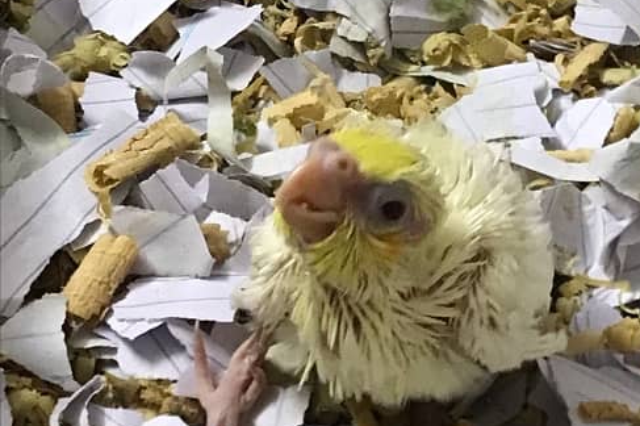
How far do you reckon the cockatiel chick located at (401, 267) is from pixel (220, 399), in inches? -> ~2.4 inches
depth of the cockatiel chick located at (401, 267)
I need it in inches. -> ~16.6 inches
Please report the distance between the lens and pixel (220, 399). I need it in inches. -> ~18.0 inches
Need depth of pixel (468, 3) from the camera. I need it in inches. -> ~21.4 inches
